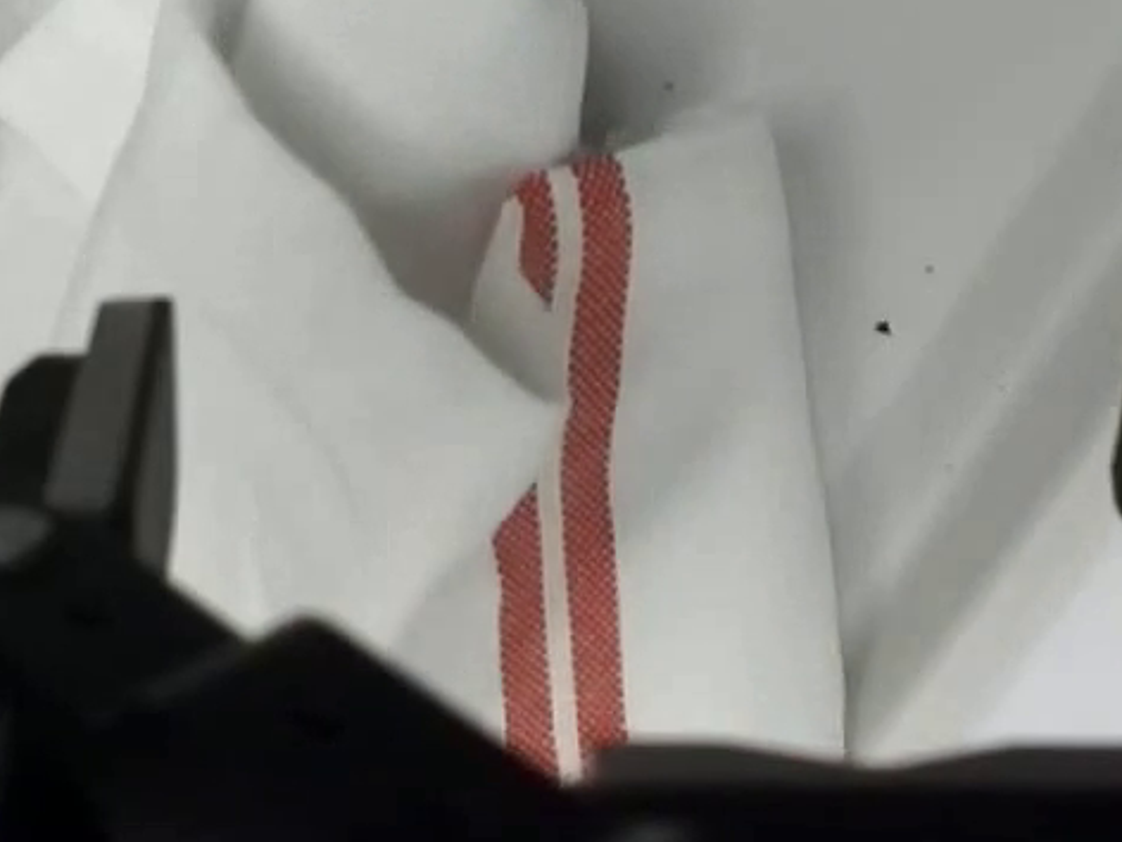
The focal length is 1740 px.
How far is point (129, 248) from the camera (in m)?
0.296
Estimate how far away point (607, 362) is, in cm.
31.9
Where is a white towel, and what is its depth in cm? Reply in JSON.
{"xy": [379, 436], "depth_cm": 27.7}
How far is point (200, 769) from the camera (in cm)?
9.0
